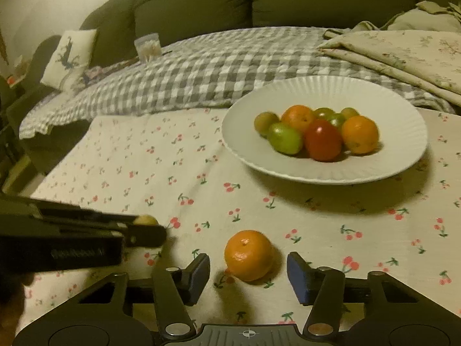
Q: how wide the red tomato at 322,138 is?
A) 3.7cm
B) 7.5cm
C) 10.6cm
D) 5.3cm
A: A)
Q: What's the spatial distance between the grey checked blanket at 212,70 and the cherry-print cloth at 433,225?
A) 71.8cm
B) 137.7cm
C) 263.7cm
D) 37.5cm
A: D)
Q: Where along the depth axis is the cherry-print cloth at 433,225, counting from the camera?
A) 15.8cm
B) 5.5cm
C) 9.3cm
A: A)
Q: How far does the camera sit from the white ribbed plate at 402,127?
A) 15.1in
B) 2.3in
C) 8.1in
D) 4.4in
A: C)
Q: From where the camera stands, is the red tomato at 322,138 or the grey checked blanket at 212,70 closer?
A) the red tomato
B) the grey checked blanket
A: A)
